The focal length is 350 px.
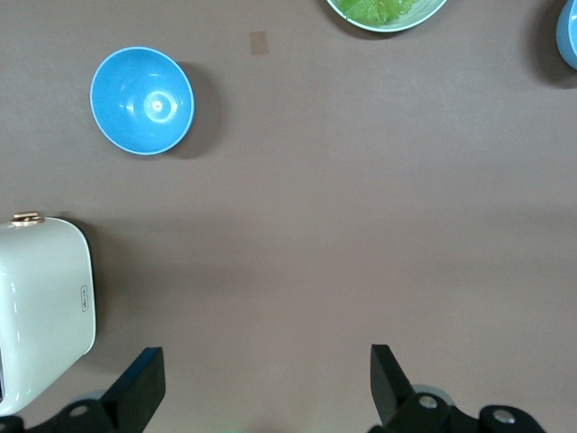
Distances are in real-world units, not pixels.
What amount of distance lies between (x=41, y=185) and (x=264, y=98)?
361 mm

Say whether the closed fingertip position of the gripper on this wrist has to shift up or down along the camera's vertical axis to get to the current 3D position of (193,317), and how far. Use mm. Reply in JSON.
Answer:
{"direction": "down", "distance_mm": 94}

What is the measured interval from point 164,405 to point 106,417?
0.587m

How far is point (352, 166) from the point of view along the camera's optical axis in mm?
513

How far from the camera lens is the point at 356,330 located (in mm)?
566

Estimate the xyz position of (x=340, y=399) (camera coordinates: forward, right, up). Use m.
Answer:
(0.592, 0.084, -0.305)

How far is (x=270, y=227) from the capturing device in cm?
53.3

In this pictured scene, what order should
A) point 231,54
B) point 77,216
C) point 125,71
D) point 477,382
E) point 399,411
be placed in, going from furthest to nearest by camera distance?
point 477,382
point 77,216
point 231,54
point 125,71
point 399,411

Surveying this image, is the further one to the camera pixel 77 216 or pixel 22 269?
pixel 77 216

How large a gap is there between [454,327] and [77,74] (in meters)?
0.689

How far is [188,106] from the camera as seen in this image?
46.8cm

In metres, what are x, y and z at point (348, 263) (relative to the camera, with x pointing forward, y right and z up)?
(0.543, 0.089, -0.067)

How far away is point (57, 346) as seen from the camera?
0.471 meters

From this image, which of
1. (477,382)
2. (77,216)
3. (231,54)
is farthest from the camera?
(477,382)

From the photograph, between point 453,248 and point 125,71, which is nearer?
point 125,71

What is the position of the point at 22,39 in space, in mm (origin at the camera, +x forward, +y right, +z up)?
(482, -372, 251)

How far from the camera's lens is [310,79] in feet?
1.607

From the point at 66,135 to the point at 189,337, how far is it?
362 mm

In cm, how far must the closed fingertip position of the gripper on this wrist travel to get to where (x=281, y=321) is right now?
41.2

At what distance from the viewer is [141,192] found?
0.524m

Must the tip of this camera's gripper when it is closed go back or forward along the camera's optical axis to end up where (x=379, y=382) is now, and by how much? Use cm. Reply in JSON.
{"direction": "back", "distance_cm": 3.1}

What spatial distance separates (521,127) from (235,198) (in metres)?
0.429

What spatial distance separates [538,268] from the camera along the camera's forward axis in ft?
1.782

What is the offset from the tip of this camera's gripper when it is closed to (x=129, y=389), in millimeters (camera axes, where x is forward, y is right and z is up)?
(-46, -45, 5)

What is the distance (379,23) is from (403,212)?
0.262 m

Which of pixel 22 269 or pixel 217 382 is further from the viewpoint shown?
pixel 217 382

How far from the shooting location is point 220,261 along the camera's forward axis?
1.785 ft
